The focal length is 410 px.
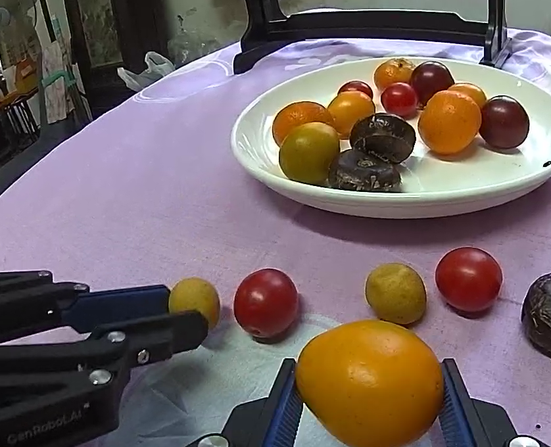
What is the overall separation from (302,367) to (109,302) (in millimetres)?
111

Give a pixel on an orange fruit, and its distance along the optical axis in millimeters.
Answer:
[372, 384], 89 millimeters

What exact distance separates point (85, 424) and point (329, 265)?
14.8cm

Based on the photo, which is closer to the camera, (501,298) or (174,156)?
(501,298)

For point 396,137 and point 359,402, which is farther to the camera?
point 396,137

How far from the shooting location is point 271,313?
17.7 cm

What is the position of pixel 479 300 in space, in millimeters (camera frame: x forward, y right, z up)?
(158, 88, -33)

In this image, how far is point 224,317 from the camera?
206 millimetres

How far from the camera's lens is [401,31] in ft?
1.50

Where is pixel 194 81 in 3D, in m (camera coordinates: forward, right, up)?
(0.540, -0.121, 0.197)

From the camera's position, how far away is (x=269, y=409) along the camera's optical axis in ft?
0.29

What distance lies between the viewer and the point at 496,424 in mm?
71

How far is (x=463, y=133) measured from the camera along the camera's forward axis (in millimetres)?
238

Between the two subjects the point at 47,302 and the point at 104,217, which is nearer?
the point at 47,302

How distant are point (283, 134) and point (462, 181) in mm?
125

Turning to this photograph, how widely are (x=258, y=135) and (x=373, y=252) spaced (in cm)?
15.0

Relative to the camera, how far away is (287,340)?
184 mm

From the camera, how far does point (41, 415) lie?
0.09 metres
